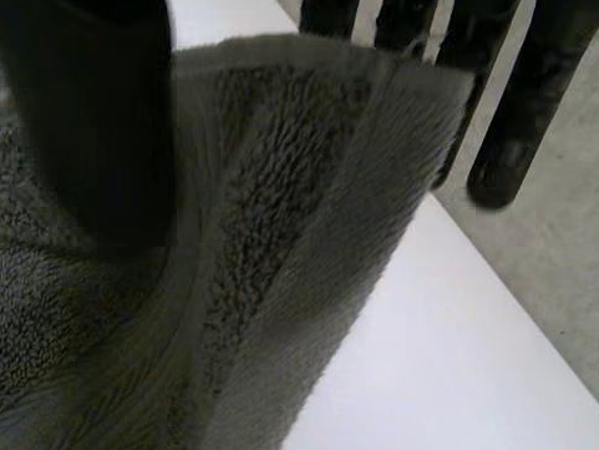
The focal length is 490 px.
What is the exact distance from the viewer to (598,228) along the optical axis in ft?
1.66

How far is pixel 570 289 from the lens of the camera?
0.53 meters

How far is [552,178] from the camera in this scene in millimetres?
524

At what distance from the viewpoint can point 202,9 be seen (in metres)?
0.54

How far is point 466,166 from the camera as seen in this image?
0.57 m

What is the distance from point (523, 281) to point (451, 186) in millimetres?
140

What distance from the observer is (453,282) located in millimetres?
507

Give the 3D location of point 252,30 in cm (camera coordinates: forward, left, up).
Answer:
(57.7, 5.5, 22.8)

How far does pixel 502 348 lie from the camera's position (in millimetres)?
490

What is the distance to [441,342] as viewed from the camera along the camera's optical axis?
1.414ft

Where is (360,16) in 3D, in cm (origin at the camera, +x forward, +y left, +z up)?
(61.3, -7.7, 26.3)

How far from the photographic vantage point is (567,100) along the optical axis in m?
0.50

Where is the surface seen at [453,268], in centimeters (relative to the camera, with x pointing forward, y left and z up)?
(52.6, -16.9, -4.8)
